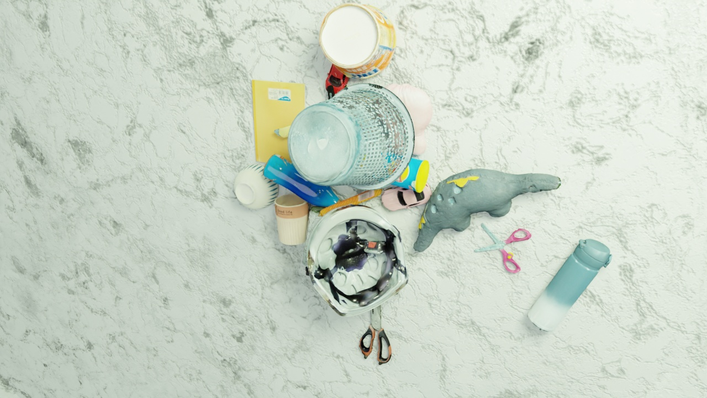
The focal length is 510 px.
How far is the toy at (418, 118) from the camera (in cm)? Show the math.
Opposite edges: (393, 84), (422, 153)
Physical size ≈ 16.0 cm
Apparent size = √((422 − 393)² + (153 − 84)²) = 75 px
Depth = focal length × physical size ÷ apparent size = 510 × 16.0 ÷ 75 = 108.8 cm
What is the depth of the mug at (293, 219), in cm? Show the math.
Opposite edges: (290, 193), (294, 245)
Physical size ≈ 13.0 cm
Apparent size = √((294 − 290)² + (245 − 193)²) = 52 px
Depth = focal length × physical size ÷ apparent size = 510 × 13.0 ÷ 52 = 127.5 cm
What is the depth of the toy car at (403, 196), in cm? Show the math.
Opposite edges: (381, 201), (431, 193)
Physical size ≈ 11.4 cm
Apparent size = √((431 − 381)² + (201 − 193)²) = 51 px
Depth = focal length × physical size ÷ apparent size = 510 × 11.4 ÷ 51 = 114.0 cm
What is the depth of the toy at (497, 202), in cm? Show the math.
Opposite edges: (413, 246), (560, 182)
Physical size ≈ 33.8 cm
Apparent size = √((560 − 413)² + (246 − 182)²) = 160 px
Depth = focal length × physical size ÷ apparent size = 510 × 33.8 ÷ 160 = 107.7 cm
